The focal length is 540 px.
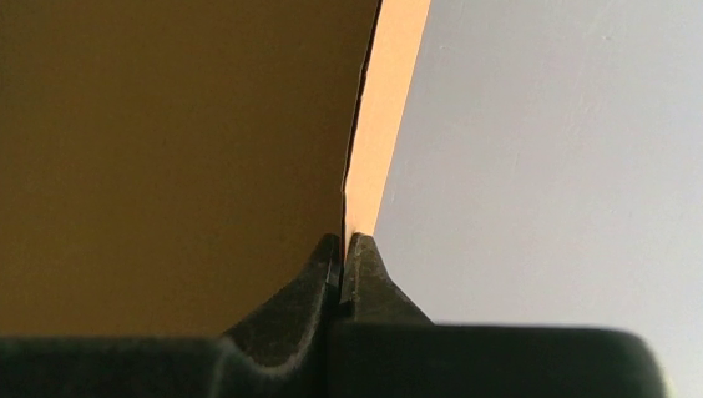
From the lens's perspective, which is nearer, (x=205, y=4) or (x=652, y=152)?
(x=205, y=4)

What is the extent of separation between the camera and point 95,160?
193mm

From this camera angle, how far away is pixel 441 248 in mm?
705

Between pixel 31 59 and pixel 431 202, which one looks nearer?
pixel 31 59

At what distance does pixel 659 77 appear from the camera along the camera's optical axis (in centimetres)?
53.0

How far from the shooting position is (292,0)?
0.545ft

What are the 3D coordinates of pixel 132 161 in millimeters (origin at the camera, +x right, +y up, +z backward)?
(-75, 13, -189)

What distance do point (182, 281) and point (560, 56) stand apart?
19.26 inches

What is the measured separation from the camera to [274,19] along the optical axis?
169 mm

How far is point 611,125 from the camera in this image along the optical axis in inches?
22.32

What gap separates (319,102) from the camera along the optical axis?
16.7 cm

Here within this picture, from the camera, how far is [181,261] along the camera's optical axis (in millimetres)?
187

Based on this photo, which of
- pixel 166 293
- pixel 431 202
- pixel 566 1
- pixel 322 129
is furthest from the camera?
pixel 431 202

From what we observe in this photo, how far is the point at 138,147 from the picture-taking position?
18.7cm

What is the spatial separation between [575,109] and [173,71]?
49.5 centimetres

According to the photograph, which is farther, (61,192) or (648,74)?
(648,74)

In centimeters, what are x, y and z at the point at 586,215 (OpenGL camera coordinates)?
(27.5, -1.9, -62.2)

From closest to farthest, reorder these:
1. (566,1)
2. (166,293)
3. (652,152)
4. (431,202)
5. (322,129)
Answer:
1. (322,129)
2. (166,293)
3. (566,1)
4. (652,152)
5. (431,202)

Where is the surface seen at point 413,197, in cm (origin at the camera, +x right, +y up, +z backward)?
(7.9, 0.2, -68.3)

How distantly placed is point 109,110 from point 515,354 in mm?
187

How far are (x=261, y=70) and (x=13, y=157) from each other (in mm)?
105

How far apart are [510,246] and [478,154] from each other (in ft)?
0.428

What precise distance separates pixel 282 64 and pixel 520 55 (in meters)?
0.455
